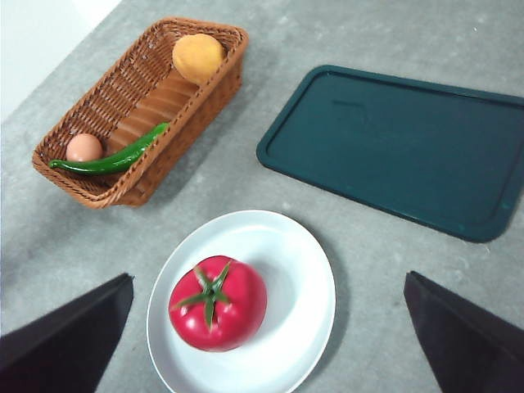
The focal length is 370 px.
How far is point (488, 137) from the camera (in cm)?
35.6
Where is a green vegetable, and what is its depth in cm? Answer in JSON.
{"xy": [117, 163], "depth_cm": 46.3}
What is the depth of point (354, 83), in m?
0.45
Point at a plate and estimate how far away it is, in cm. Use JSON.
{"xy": [277, 359], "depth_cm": 31.8}
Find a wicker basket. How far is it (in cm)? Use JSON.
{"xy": [141, 93], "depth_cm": 56.3}
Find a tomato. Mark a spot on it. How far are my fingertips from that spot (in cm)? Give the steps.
Where the fingertips would meet: pixel (271, 284), depth ≈ 12.3 cm
Tomato: pixel (219, 300), depth ≈ 29.8 cm
Forward = object depth − fingertip depth = 29.8 − 12.3 = 17.5 cm
Right of the fingertips ≈ -4.1 cm
Down from the fingertips ≈ 5.5 cm
Total distance = √(forward² + right² + down²) = √(17.5² + (-4.1)² + 5.5²) = 18.8 cm
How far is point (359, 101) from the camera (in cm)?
43.2
